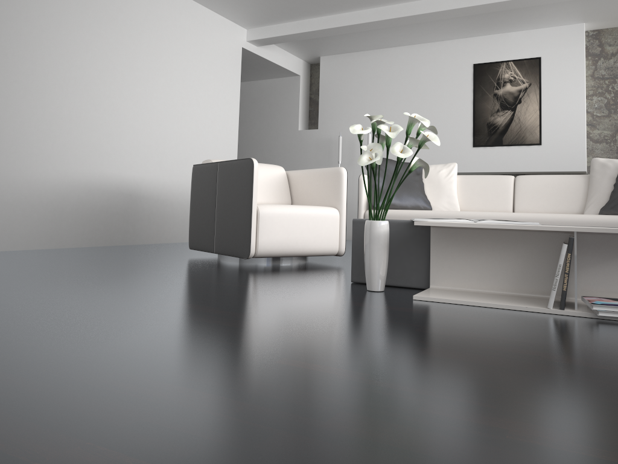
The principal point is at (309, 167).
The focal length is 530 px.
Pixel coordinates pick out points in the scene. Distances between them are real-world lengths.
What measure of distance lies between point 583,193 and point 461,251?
88.1 inches

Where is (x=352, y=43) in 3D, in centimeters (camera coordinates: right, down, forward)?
(55, -158, 678)

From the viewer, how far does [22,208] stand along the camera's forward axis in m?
3.87

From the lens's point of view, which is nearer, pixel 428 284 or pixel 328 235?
pixel 428 284

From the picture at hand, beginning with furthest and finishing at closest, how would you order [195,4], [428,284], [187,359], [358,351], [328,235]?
[195,4]
[328,235]
[428,284]
[358,351]
[187,359]

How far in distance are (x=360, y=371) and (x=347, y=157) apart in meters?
5.94

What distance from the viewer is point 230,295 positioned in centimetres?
212

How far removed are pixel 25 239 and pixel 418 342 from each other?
3.42 metres

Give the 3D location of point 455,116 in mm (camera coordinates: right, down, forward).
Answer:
(1765, -625, 6408)

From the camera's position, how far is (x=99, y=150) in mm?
4476

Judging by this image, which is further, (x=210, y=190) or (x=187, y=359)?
(x=210, y=190)

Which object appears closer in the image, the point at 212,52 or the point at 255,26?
the point at 212,52

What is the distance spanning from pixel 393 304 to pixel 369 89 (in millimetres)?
5215

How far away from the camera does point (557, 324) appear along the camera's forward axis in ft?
5.67

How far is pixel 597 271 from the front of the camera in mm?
2114

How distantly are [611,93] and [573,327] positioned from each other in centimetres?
507

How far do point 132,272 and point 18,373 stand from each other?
1721 mm

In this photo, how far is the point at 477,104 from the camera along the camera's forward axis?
6291 millimetres

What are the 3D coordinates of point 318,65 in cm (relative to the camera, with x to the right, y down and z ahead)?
(14, -149, 771)

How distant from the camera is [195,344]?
133cm

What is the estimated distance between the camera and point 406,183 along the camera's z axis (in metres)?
4.38

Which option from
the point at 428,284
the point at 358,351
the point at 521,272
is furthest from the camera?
the point at 428,284

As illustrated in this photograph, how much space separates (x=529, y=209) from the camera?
4192mm
